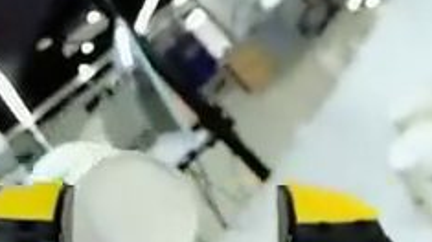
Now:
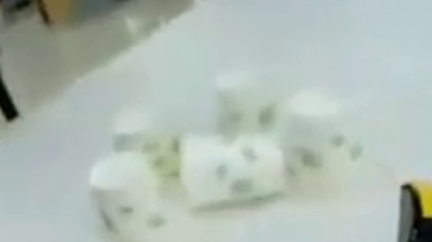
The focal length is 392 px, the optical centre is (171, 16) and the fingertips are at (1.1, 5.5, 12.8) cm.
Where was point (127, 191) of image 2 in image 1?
[428, 161]
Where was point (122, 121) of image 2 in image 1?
[393, 108]
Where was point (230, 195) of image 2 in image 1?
out of view
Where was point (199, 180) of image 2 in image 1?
out of view
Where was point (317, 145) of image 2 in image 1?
out of view
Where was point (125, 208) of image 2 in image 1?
out of view
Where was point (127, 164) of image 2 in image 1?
[420, 136]
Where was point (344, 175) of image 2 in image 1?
out of view
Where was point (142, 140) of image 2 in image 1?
[420, 113]
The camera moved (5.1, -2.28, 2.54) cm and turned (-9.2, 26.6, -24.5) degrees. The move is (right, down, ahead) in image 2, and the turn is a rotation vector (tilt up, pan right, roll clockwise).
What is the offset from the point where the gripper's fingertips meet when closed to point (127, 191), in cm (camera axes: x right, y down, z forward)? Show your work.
Same point in image 1: (428, 161)
Lens distortion: too large to triangulate
Estimated depth ≈ 26.4 cm
Right of the camera ≈ -3.2 cm
Down from the camera ≈ 12.9 cm
Offset = (right, down, depth) - fingertips = (-3.2, 12.9, 26.4) - (1.1, 5.5, 12.8) = (-4.3, 7.4, 13.6) cm
Between the fingers? no
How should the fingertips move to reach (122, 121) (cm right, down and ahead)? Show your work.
Same point in image 1: (393, 108)
Lens distortion: too large to triangulate
Estimated depth ≈ 36.1 cm
Right of the camera ≈ -4.7 cm
Down from the camera ≈ 10.1 cm
Offset = (right, down, depth) - fingertips = (-4.7, 10.1, 36.1) - (1.1, 5.5, 12.8) = (-5.8, 4.6, 23.3) cm
Between the fingers? no
